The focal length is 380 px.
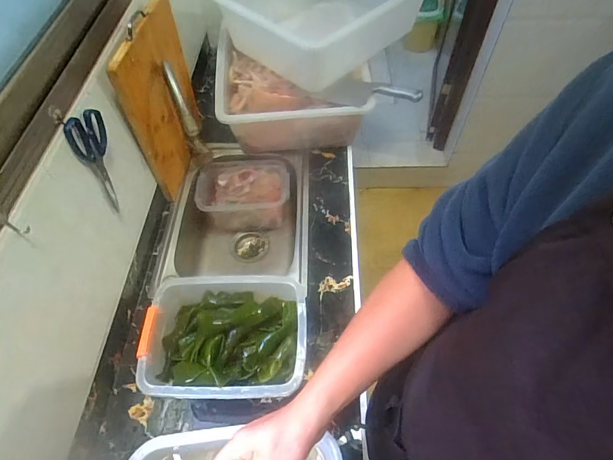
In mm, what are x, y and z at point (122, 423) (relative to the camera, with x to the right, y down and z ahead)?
(-324, 339, 666)

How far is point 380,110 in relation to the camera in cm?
151.8

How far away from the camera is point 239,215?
3.155ft

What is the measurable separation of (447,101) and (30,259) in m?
1.285

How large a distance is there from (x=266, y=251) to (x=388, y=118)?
84.7 centimetres

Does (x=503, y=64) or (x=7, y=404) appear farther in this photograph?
(x=503, y=64)

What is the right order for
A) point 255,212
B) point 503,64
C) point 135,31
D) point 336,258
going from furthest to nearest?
point 503,64
point 255,212
point 336,258
point 135,31

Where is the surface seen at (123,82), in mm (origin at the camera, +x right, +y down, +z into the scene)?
(-314, -252, 648)

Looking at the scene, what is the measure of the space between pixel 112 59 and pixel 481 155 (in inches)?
53.00

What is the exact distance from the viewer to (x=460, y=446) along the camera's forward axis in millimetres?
298

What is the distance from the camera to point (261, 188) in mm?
991

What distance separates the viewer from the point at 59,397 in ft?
1.769

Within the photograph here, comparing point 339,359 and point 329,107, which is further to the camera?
point 329,107

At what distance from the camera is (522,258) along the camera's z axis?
0.266 metres

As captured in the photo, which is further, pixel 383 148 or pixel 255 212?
pixel 383 148

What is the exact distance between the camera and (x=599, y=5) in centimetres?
98.3

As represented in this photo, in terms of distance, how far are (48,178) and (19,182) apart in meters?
0.051

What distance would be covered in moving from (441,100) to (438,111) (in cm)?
5.5

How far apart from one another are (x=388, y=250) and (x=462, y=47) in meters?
0.805

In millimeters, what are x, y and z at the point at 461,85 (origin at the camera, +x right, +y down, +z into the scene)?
(491, -457, 1200)

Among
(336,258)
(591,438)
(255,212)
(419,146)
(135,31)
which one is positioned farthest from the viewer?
(419,146)

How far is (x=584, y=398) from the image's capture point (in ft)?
0.679

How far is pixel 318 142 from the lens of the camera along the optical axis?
3.115ft
